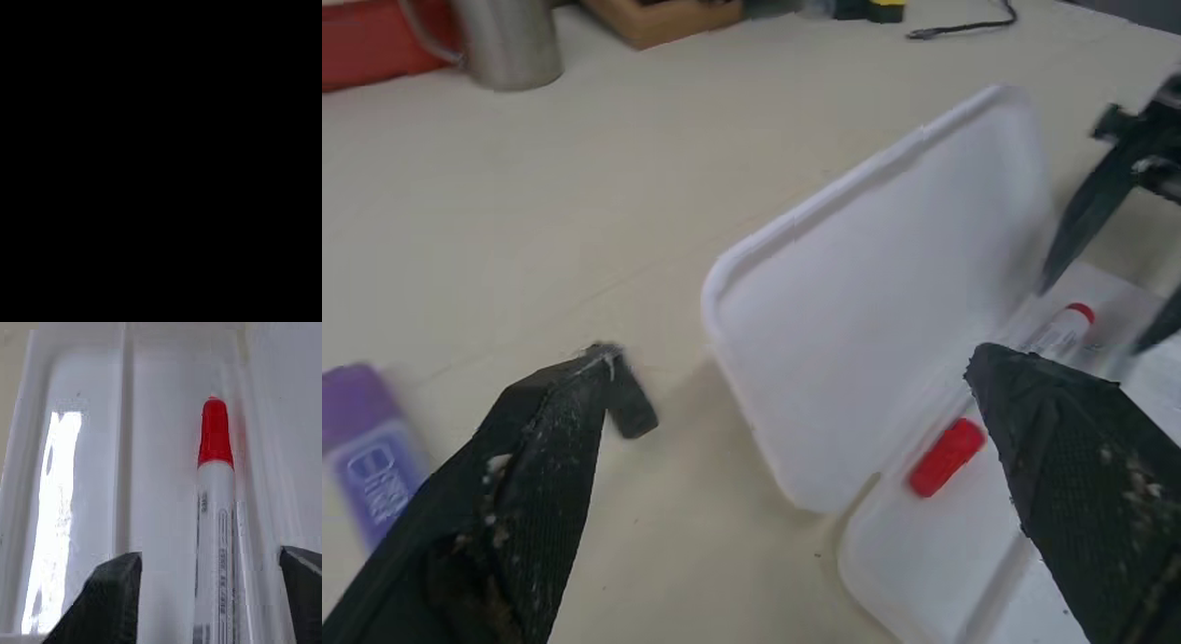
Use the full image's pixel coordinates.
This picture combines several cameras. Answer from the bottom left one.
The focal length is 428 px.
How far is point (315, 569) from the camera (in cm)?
8.0
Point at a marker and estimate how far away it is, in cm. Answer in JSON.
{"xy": [213, 584], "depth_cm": 12.7}
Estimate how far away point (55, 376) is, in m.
0.18
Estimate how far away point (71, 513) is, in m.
0.15
